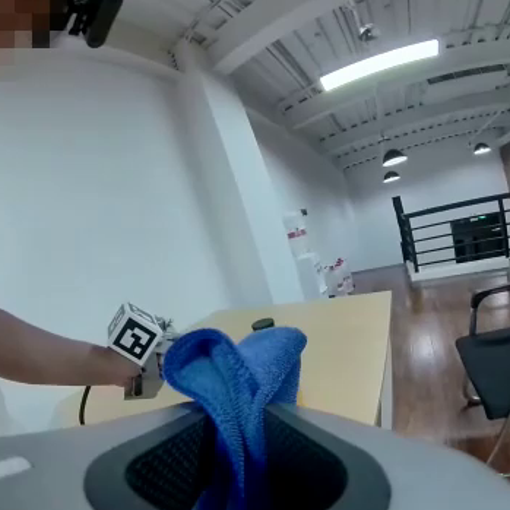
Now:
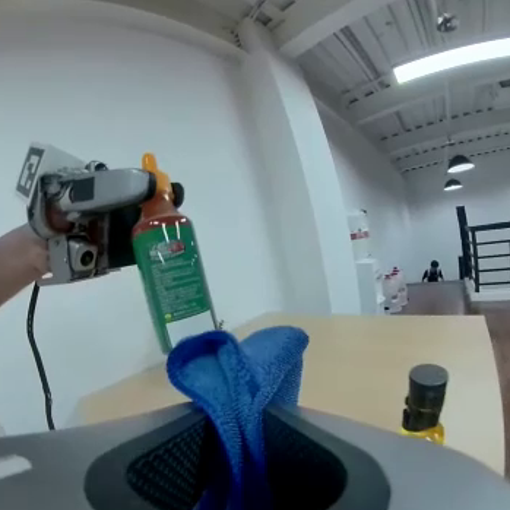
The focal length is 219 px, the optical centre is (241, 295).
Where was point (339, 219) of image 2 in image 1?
[275, 221]
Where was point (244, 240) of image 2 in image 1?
[187, 247]
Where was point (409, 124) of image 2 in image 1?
[345, 124]
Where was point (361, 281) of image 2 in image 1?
[302, 274]
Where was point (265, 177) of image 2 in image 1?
[203, 188]
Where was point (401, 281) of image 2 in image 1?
[345, 270]
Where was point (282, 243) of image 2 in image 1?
[223, 246]
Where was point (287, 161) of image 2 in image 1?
[221, 172]
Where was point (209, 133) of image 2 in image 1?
[149, 152]
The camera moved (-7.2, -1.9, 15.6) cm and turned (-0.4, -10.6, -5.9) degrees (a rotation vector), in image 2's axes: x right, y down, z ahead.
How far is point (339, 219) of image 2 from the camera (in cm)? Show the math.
Same point in image 1: (275, 221)
Lens distortion: too large to triangulate
Estimated depth ≈ 142.7 cm
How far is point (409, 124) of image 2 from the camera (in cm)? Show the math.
Same point in image 1: (345, 124)
Lens distortion: too large to triangulate
Estimated depth ≈ 280.5 cm
